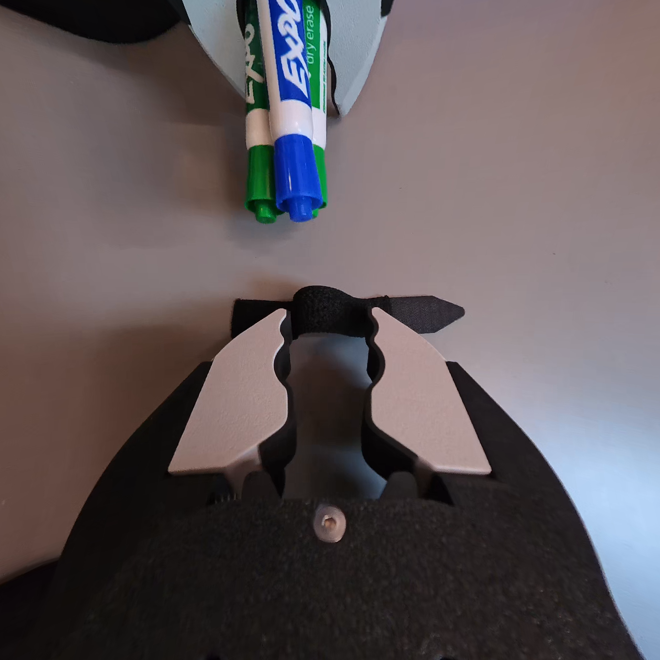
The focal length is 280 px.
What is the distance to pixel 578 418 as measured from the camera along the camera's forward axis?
0.14m

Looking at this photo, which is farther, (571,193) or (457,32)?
(457,32)

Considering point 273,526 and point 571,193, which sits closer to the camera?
point 273,526

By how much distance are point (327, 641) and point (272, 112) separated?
0.14m

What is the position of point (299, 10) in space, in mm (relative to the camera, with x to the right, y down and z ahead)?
(-11, -117, 101)

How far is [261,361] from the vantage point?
9.4 cm

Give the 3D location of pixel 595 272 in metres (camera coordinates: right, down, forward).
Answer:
(0.148, -0.032, 0.154)

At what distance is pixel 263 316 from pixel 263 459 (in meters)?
0.09

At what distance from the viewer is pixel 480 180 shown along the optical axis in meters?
0.16

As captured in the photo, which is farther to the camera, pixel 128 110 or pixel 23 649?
pixel 128 110

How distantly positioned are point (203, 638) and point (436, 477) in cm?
4.8

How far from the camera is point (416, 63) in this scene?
0.18 metres

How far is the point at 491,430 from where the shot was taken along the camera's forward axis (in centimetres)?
7.1

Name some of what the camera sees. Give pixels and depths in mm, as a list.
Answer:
- black fabric hook-and-loop strap (421, 314): 150 mm

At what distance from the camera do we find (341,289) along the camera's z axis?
153 mm

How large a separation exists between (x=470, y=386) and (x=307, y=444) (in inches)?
3.41

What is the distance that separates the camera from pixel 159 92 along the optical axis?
175mm

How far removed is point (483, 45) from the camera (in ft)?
0.59
